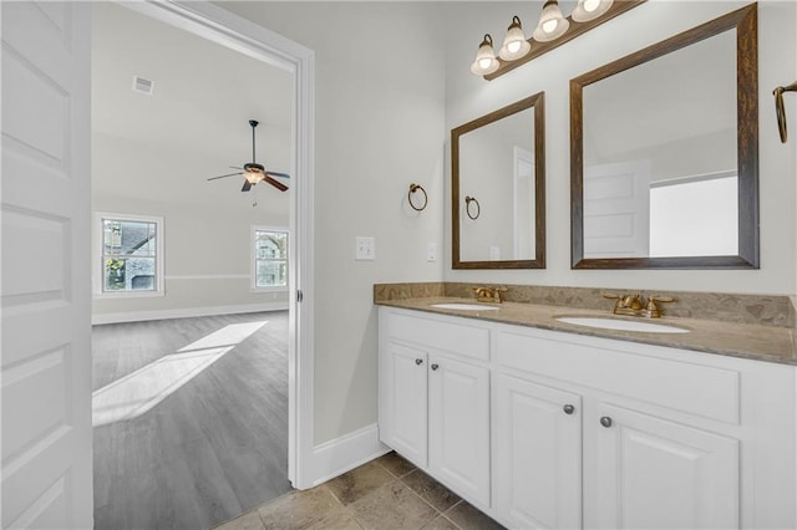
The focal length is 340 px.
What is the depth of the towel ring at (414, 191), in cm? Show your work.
Opposite edges: (417, 183), (417, 212)
True size ≈ 17.4 cm
Apparent size = 212 - 183 = 29 px
Distance from the camera = focal length × true size / apparent size = 340 × 17.4 / 29 = 204.0 cm
